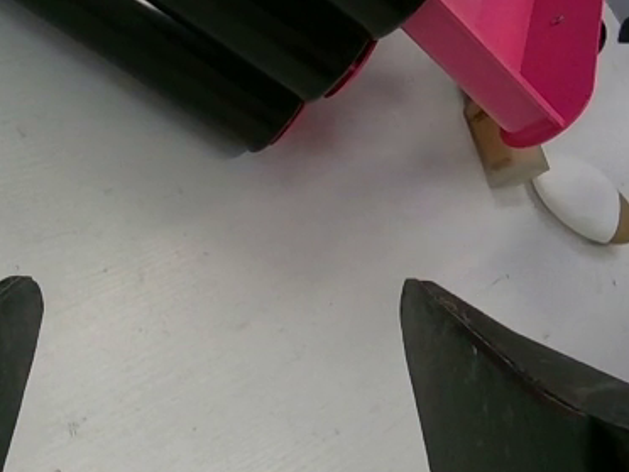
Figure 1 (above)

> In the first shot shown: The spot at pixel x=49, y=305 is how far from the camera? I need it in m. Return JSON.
{"result_m": 0.308}
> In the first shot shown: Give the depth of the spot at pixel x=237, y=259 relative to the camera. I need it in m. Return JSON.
{"result_m": 0.372}
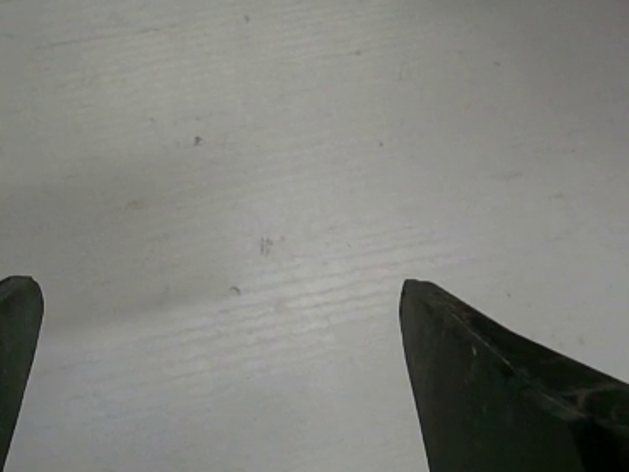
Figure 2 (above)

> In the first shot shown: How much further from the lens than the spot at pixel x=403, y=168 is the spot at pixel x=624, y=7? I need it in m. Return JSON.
{"result_m": 0.282}
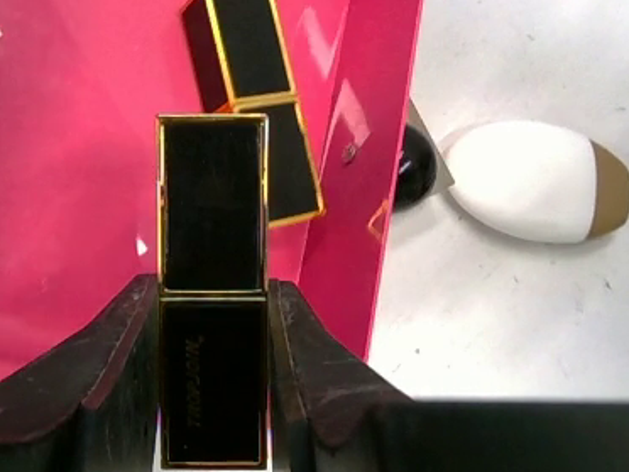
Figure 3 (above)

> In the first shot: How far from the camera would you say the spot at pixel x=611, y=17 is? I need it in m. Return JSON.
{"result_m": 0.697}
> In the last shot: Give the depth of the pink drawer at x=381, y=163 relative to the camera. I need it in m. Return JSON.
{"result_m": 0.195}
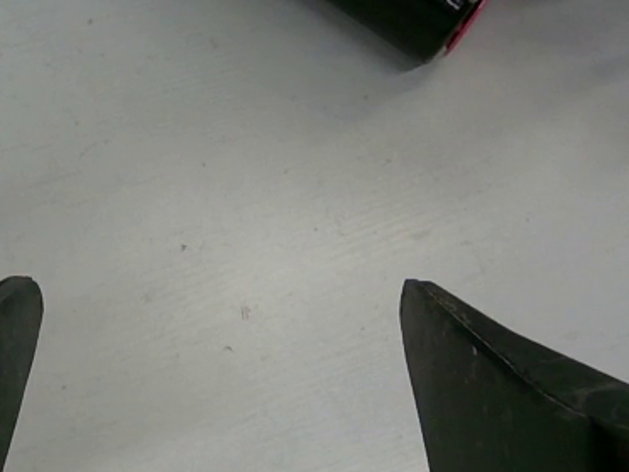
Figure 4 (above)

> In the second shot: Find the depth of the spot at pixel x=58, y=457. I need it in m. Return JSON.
{"result_m": 0.227}
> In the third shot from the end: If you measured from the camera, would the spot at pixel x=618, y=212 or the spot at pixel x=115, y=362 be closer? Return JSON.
{"result": "spot at pixel x=115, y=362"}
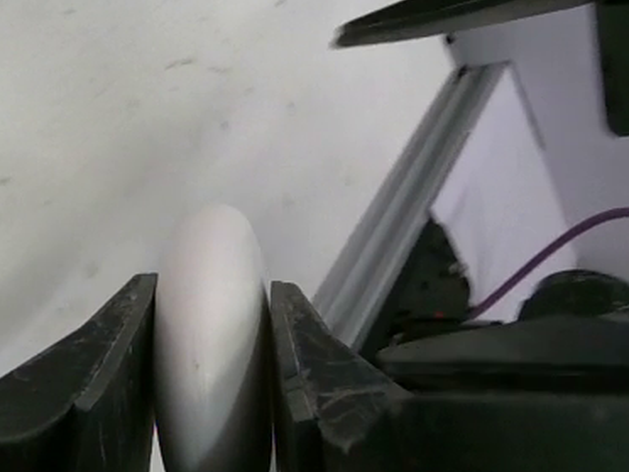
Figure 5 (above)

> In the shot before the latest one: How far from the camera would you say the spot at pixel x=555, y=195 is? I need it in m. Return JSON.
{"result_m": 0.383}
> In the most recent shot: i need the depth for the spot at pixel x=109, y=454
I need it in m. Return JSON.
{"result_m": 0.096}
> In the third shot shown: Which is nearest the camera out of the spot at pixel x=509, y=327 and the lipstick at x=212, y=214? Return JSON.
{"result": "lipstick at x=212, y=214"}
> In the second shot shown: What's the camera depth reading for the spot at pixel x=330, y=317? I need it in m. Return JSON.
{"result_m": 0.254}
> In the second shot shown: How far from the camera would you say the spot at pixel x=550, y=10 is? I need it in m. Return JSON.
{"result_m": 0.269}
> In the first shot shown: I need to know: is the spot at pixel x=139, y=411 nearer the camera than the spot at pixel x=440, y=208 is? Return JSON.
{"result": true}
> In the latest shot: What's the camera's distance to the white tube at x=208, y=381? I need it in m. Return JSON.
{"result_m": 0.104}
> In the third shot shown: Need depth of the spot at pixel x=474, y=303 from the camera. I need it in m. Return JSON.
{"result_m": 0.351}
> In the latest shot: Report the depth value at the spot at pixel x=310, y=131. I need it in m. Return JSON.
{"result_m": 0.361}
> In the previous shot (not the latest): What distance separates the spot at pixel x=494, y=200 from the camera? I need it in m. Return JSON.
{"result_m": 0.374}
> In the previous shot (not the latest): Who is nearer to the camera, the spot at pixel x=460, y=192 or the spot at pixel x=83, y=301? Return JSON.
{"result": "spot at pixel x=83, y=301"}
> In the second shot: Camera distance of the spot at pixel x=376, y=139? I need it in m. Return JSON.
{"result_m": 0.251}
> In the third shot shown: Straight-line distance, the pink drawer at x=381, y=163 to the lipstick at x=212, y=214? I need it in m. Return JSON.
{"result_m": 0.075}
